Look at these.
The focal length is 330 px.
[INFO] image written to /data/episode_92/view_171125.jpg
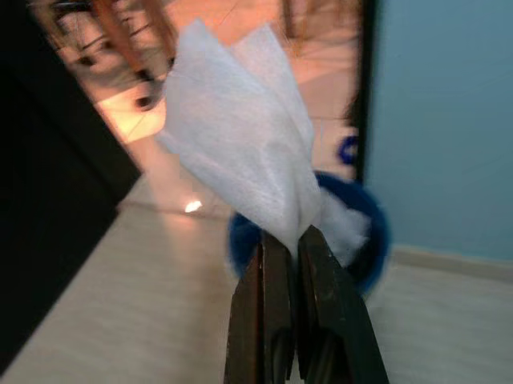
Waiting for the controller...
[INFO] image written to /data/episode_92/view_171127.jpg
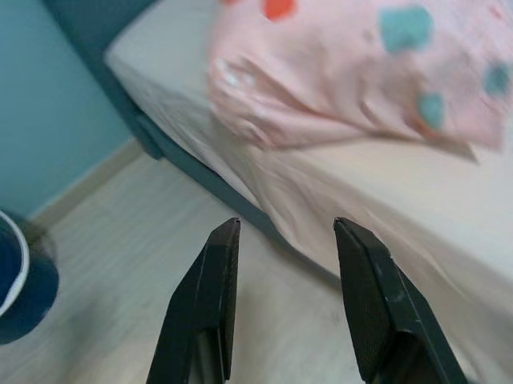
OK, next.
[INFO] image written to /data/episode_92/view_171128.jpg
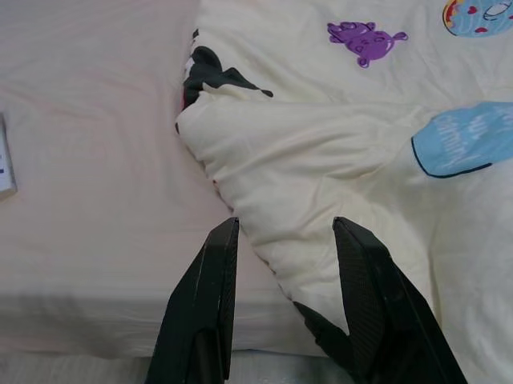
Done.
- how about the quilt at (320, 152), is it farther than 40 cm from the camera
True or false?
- False
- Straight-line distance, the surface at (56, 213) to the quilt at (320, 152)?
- 36.5 cm
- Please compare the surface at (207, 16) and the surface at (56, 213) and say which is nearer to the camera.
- The surface at (56, 213)
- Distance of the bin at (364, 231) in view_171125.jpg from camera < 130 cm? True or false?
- True
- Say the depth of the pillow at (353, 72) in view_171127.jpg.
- 33.7 cm
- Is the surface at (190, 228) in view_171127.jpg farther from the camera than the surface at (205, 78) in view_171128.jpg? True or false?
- True
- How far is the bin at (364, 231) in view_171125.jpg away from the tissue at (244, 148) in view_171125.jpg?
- 57.4 cm
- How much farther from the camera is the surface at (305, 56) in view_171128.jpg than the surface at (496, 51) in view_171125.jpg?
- 9.9 cm
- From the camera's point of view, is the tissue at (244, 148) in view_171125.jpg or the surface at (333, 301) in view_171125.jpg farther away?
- The tissue at (244, 148) in view_171125.jpg
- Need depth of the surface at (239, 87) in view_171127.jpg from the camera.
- 37.2 cm
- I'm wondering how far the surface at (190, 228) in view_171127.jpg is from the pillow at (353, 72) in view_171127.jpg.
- 65.5 cm
